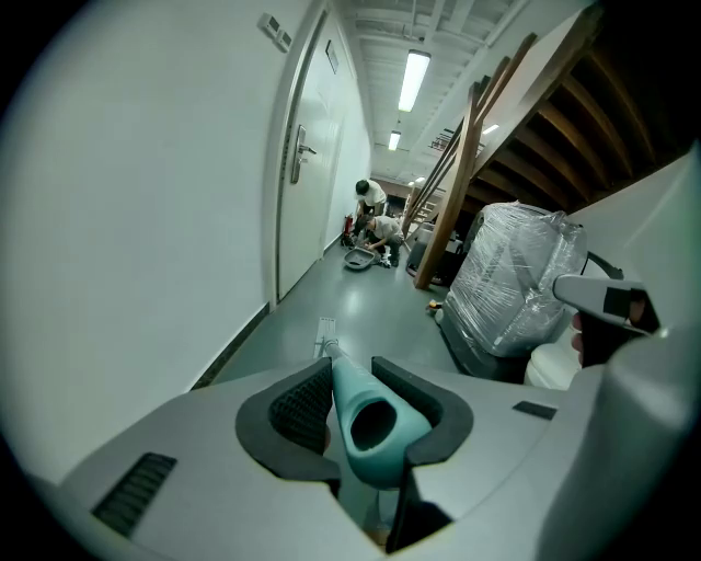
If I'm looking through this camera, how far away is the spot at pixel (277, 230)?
approximately 0.95 meters

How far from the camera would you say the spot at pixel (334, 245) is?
approximately 2.77 meters

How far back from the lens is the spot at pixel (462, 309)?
approximately 1.04 meters

